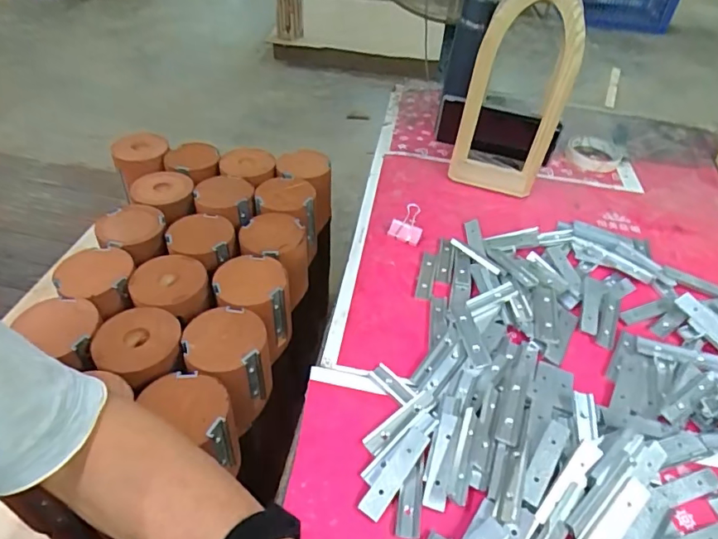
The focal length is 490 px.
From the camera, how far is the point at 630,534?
0.376m

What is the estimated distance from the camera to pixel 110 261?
1.771 ft

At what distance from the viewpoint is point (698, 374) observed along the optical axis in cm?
49.5

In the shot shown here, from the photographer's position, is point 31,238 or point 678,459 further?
point 31,238

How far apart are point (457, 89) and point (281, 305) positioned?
0.400 m

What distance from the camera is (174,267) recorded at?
53.5cm

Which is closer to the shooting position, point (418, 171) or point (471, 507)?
point (471, 507)

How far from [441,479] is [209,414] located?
198 millimetres

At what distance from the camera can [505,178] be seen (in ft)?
2.337

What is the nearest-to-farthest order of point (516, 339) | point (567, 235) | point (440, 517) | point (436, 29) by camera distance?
point (440, 517), point (516, 339), point (567, 235), point (436, 29)

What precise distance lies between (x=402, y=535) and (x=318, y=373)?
0.161 m

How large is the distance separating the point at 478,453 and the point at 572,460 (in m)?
0.074

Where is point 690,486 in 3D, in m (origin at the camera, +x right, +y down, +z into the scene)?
(0.281, 0.184, 0.419)

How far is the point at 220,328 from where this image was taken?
1.561 ft

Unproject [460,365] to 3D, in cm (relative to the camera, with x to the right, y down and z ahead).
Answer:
(9.8, 9.3, 48.0)

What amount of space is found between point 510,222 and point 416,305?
199mm

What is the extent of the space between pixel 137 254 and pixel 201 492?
0.354m

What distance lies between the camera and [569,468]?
39.6cm

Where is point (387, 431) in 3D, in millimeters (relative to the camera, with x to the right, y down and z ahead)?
(24, 141, 428)

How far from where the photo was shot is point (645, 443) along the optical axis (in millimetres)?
420

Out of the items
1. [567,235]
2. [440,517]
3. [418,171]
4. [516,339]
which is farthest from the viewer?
[418,171]

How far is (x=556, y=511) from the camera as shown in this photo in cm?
37.8

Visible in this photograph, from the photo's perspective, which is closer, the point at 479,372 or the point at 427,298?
the point at 479,372
